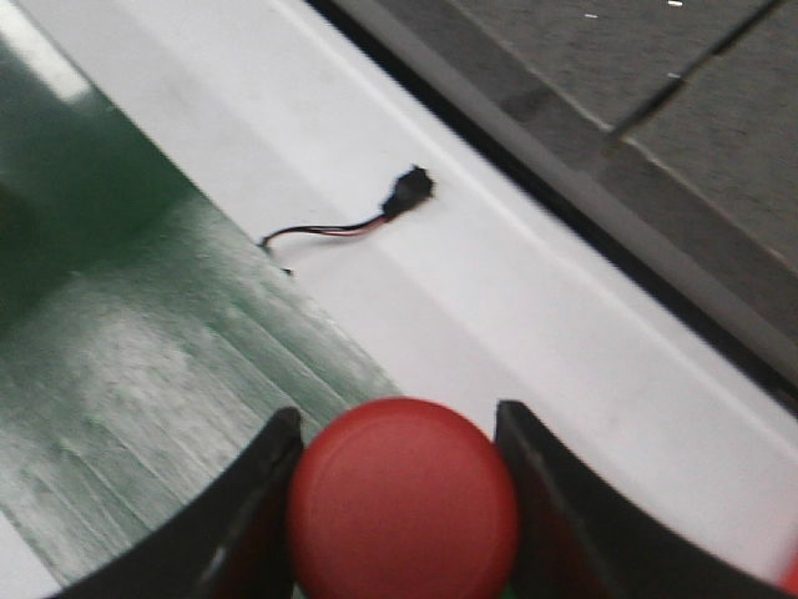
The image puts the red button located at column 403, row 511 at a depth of 8.6 cm.
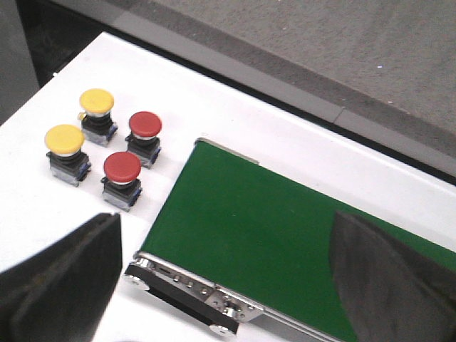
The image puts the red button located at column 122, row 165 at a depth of 36.6 cm.
